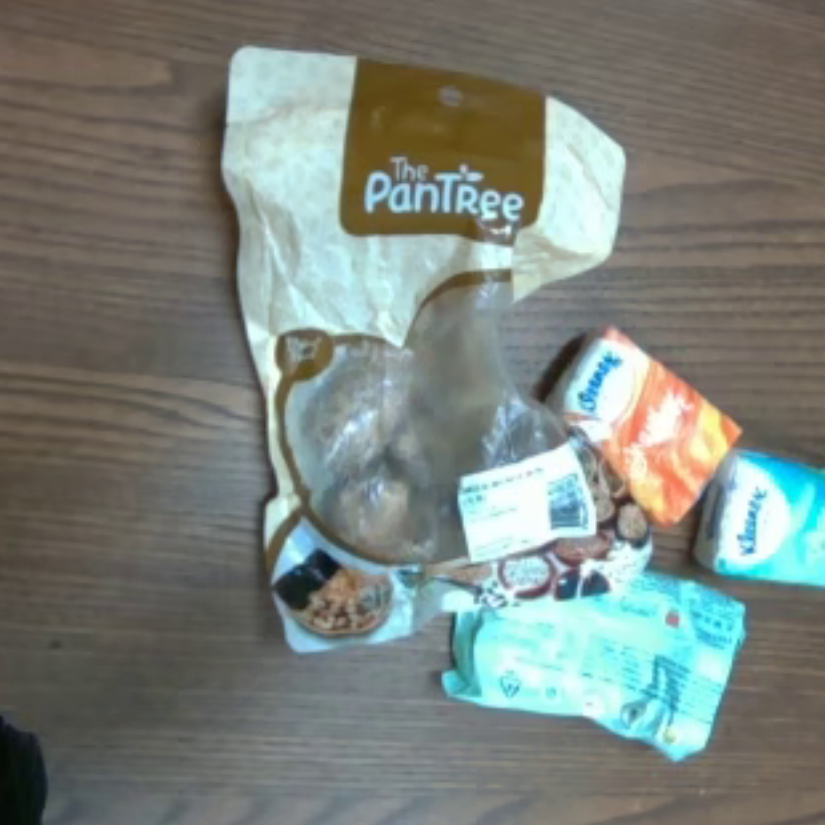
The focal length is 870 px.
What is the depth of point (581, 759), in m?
0.372
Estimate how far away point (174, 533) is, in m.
0.331
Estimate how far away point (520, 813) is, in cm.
36.5
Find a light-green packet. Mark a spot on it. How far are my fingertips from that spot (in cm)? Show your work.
Where the fingertips would meet: at (428, 766), depth ~ 9.5 cm
Light-green packet: at (613, 658), depth ~ 34.5 cm
Ahead = object depth - fingertip depth = 34.5 - 9.5 = 25.0 cm
Right of the fingertips ~ 7.1 cm
Down from the fingertips ~ 4.5 cm
Distance = sqrt(ahead**2 + right**2 + down**2) = sqrt(25.0**2 + 7.1**2 + 4.5**2) = 26.4 cm
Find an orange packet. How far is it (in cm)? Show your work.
Position in the image: (632, 405)
Edges: (569, 369), (707, 482)
Apparent size = sqrt((707 - 569)**2 + (482 - 369)**2) = 178 px
Physical size ~ 7.6 cm
Depth = focal length * physical size / apparent size = 870 * 7.6 / 178 = 37.1 cm
